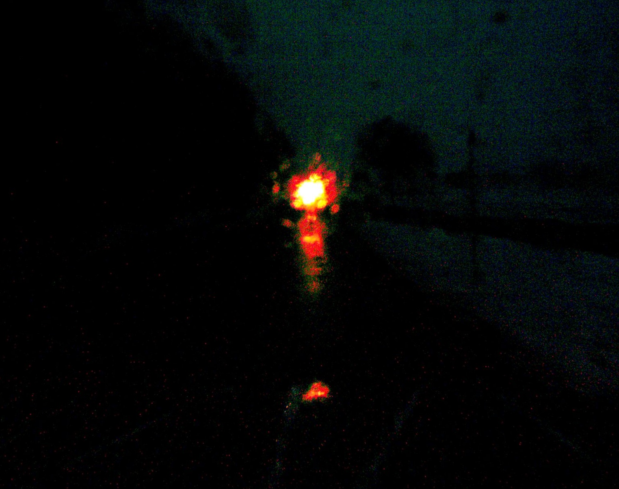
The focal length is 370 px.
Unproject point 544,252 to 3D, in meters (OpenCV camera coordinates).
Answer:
(5.06, 0.16, 8.20)

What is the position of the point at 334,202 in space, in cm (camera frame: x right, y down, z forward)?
(276, -459, 4020)

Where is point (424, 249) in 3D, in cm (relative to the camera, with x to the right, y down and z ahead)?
(276, 12, 905)

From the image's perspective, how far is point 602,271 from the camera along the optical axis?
6.28 metres

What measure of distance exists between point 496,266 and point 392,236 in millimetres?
4627

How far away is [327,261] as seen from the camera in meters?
9.06

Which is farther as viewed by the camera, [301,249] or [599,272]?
[301,249]

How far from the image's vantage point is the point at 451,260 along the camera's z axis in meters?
7.44

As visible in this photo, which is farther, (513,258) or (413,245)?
(413,245)

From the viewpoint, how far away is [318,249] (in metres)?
10.8

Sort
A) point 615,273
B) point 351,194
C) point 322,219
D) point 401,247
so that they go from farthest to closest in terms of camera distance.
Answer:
1. point 351,194
2. point 322,219
3. point 401,247
4. point 615,273

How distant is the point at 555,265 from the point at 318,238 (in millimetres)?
7606

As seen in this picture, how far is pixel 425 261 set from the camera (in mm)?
7609

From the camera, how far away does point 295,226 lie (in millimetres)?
17425

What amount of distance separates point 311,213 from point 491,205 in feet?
37.8

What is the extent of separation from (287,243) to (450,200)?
19438mm

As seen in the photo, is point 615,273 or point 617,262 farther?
point 617,262

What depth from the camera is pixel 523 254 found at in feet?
26.0

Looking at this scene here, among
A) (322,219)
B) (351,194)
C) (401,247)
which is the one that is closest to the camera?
(401,247)

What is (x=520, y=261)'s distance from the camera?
286 inches

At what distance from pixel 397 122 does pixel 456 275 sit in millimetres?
42449

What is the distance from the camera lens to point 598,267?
671 centimetres

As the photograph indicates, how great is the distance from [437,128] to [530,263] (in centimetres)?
1804
